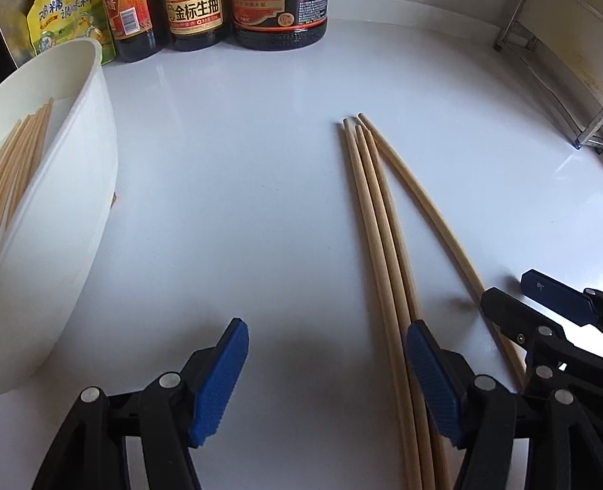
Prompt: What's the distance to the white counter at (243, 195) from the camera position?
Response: Maybe 16.9 centimeters.

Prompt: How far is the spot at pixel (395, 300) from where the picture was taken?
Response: Somewhere near 14.1 centimeters.

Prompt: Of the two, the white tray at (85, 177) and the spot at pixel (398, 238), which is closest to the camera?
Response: The white tray at (85, 177).

